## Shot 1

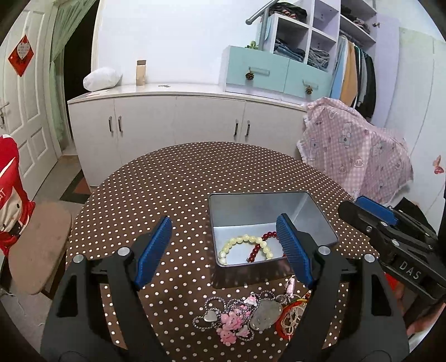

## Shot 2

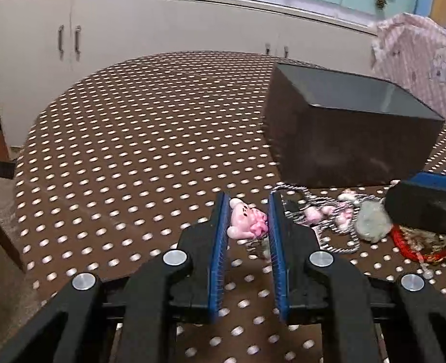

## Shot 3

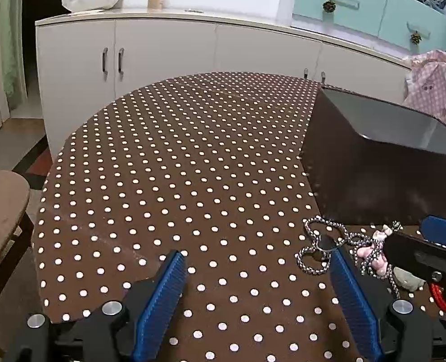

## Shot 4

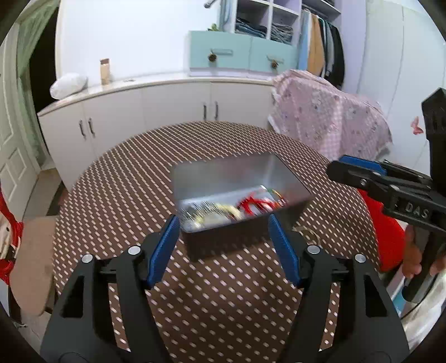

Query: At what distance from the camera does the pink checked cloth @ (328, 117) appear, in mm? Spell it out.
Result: six hundred ninety-two millimetres
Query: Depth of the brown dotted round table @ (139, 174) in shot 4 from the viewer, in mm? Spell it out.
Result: two hundred seventy-nine millimetres
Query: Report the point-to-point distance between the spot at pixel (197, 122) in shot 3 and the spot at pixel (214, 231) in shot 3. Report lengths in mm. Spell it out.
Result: one hundred forty-six millimetres
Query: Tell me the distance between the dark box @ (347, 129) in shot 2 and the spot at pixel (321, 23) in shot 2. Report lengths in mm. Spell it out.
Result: nine hundred thirty-two millimetres
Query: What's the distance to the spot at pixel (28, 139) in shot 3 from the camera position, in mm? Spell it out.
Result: one thousand four hundred eighty millimetres
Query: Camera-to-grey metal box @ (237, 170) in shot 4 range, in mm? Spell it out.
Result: two hundred thirty-one millimetres
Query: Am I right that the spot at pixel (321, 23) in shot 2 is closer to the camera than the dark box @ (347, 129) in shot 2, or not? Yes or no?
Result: no
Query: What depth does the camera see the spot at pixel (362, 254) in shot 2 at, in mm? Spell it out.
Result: one hundred seventy-one millimetres
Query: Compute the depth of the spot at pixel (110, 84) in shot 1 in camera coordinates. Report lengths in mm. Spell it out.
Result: nine hundred forty-seven millimetres
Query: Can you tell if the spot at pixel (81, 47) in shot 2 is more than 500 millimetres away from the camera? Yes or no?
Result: yes
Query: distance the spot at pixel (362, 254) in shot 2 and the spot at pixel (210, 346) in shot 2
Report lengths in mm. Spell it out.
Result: one hundred nine millimetres
